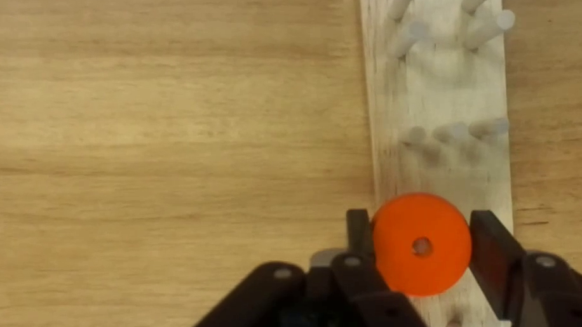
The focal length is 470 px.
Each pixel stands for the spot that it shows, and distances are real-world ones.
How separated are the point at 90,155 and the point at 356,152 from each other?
4.38 inches

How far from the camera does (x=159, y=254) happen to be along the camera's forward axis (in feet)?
0.672

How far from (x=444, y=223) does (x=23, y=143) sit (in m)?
0.174

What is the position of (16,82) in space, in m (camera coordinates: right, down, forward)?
(-0.112, -0.033, 0.206)

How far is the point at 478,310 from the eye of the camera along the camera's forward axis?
187 mm

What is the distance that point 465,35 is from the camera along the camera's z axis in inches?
7.17

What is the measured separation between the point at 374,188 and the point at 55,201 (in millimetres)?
135

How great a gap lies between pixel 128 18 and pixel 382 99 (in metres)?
0.109

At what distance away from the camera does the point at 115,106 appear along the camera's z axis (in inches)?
7.97

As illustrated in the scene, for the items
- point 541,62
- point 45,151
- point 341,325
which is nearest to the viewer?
point 341,325

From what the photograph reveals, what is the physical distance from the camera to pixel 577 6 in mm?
182

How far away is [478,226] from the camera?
0.151 meters

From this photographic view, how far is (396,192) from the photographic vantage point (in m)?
0.191

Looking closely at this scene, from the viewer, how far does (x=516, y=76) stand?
18.6cm

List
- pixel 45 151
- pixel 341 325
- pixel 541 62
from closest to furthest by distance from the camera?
pixel 341 325 < pixel 541 62 < pixel 45 151

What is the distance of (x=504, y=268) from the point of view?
0.127 m

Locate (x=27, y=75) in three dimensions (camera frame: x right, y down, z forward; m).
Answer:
(-0.107, -0.036, 0.205)

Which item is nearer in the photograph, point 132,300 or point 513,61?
point 513,61

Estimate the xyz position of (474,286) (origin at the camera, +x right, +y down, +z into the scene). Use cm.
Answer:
(7.6, 5.2, 18.6)

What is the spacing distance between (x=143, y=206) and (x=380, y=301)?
0.134 m

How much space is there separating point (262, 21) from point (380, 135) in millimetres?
67

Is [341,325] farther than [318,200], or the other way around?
[318,200]
